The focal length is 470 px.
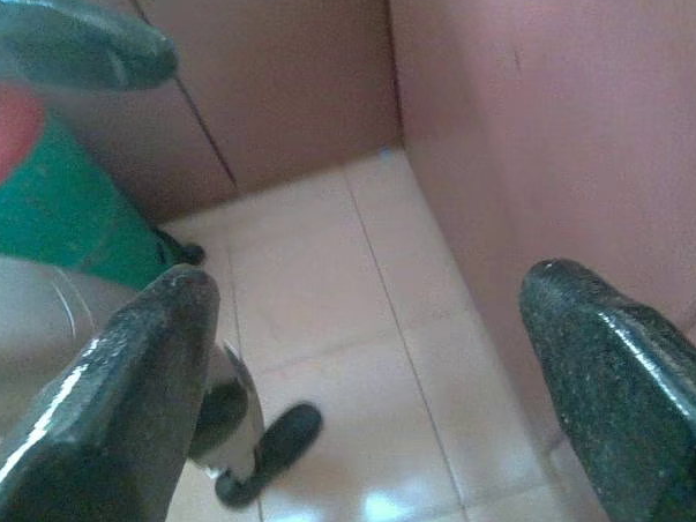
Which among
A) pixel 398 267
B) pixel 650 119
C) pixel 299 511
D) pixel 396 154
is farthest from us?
pixel 396 154

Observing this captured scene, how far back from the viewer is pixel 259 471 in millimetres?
728

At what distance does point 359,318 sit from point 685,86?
0.670 meters

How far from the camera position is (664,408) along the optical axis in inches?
2.39

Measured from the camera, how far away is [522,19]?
34.5 centimetres

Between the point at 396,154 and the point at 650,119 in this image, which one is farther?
the point at 396,154

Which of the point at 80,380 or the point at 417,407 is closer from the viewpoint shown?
the point at 80,380

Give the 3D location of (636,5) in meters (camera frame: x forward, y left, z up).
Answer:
(0.232, -0.143, 0.127)

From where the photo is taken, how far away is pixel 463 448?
702 millimetres

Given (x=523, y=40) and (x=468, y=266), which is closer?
(x=523, y=40)

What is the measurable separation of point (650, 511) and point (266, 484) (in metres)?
0.757

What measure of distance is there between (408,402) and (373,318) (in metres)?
0.162

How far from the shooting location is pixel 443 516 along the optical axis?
2.175ft

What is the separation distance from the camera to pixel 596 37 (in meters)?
0.269

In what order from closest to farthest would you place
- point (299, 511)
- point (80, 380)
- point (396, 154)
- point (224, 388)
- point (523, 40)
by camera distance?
point (80, 380) → point (523, 40) → point (224, 388) → point (299, 511) → point (396, 154)

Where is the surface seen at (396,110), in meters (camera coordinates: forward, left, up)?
(0.938, -0.097, 0.305)

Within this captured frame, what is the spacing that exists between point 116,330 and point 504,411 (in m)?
0.737

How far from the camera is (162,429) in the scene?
0.225 feet

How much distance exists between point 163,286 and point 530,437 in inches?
28.45

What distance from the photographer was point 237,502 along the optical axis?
0.721 metres

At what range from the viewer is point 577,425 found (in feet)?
0.265

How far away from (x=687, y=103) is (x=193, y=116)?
79.7 cm

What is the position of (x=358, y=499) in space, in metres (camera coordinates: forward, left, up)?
(0.695, -0.015, -0.359)
